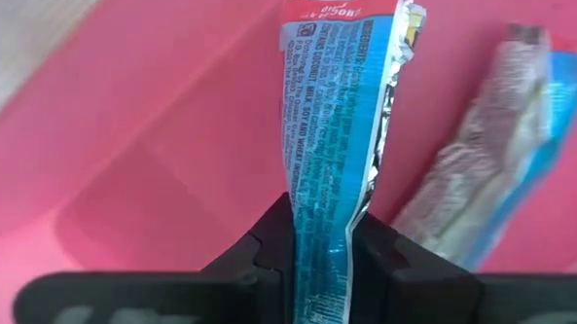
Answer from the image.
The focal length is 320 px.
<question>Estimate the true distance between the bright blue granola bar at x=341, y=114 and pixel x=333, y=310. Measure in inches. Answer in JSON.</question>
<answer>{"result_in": 1.9}</answer>
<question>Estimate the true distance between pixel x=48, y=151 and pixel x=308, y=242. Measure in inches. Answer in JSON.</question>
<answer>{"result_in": 4.4}</answer>
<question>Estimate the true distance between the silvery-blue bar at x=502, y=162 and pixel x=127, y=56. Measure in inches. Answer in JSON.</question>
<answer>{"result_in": 5.2}</answer>
